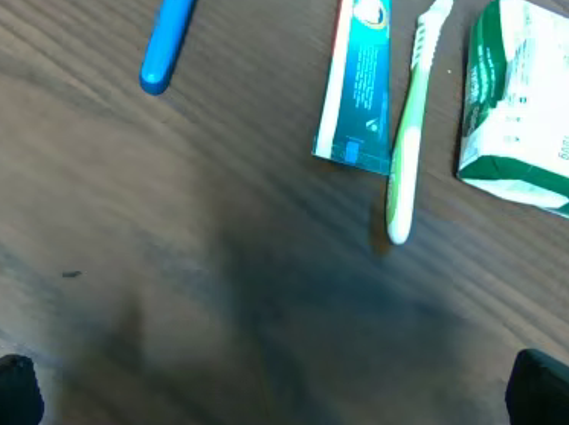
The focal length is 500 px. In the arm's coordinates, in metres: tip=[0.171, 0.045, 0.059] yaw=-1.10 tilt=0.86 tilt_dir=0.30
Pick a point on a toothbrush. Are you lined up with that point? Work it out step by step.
Toothbrush: at (398, 217)
Spot straight below the gripper: (212, 389)
Error right in the picture ≈ 0.067 m
Error up in the picture ≈ 0.063 m
Picture right, in the arm's axes = (cos(yaw), sin(yaw)) = (cos(-1.10), sin(-1.10)) = (0.454, -0.891)
Picture up, in the arm's axes = (-sin(yaw), cos(yaw)) = (0.891, 0.454)
Move = error right * picture right + error up * picture up = 0.067 * (0.454, -0.891) + 0.063 * (0.891, 0.454) = (0.087, -0.031) m
Goal = tip + move = (0.171, 0.045) + (0.087, -0.031) = (0.258, 0.014) m
Length of the move = sqrt(0.087^2 + (-0.031)^2) = 0.092 m
Lined up (within 0.02 m)? 0.092 >= 0.02, so no
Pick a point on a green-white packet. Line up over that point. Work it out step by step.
Green-white packet: at (534, 159)
Spot straight below the gripper: (212, 389)
Error right in the picture ≈ 0.112 m
Error up in the picture ≈ 0.081 m
Picture right, in the arm's axes = (cos(yaw), sin(yaw)) = (cos(-1.10), sin(-1.10)) = (0.454, -0.891)
Picture up, in the arm's axes = (-sin(yaw), cos(yaw)) = (0.891, 0.454)
Move = error right * picture right + error up * picture up = 0.112 * (0.454, -0.891) + 0.081 * (0.891, 0.454) = (0.123, -0.063) m
Goal = tip + move = (0.171, 0.045) + (0.123, -0.063) = (0.294, -0.018) m
Length of the move = sqrt(0.123^2 + (-0.063)^2) = 0.138 m
Lined up before the move (within 0.02 m)? 0.138 >= 0.02, so no
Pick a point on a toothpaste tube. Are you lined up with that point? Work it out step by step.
Toothpaste tube: at (354, 127)
Spot straight below the gripper: (212, 389)
Error right in the picture ≈ 0.051 m
Error up in the picture ≈ 0.100 m
Picture right, in the arm's axes = (cos(yaw), sin(yaw)) = (cos(-1.10), sin(-1.10)) = (0.454, -0.891)
Picture up, in the arm's axes = (-sin(yaw), cos(yaw)) = (0.891, 0.454)
Move = error right * picture right + error up * picture up = 0.051 * (0.454, -0.891) + 0.100 * (0.891, 0.454) = (0.112, 0.000) m
Goal = tip + move = (0.171, 0.045) + (0.112, 0.000) = (0.283, 0.045) m
Length of the move = sqrt(0.112^2 + 0.000^2) = 0.112 m
Lined up (within 0.02 m)? 0.112 >= 0.02, so no
